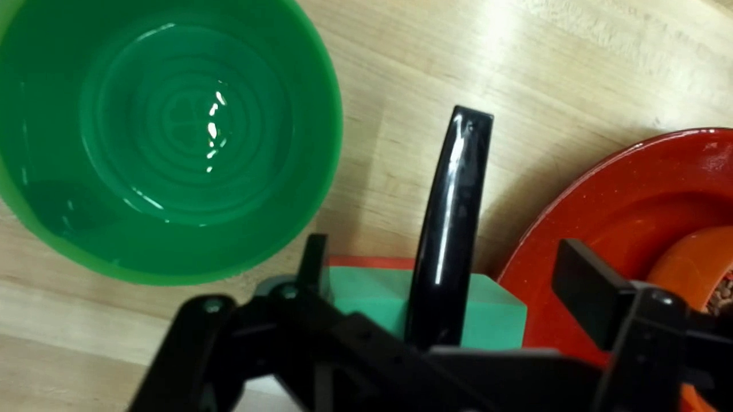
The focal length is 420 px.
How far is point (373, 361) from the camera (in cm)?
8.2
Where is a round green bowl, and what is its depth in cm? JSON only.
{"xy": [172, 143], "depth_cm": 18.8}
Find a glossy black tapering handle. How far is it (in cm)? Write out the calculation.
Location: (449, 217)
Opposite edges: (422, 224), (476, 232)
Apparent size = √((476 − 422)² + (232 − 224)²) = 55 px
True size ≈ 1.9 cm
Distance = focal length × true size / apparent size = 420 × 1.9 / 55 = 14.5 cm
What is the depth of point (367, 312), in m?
0.158
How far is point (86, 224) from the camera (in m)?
0.165
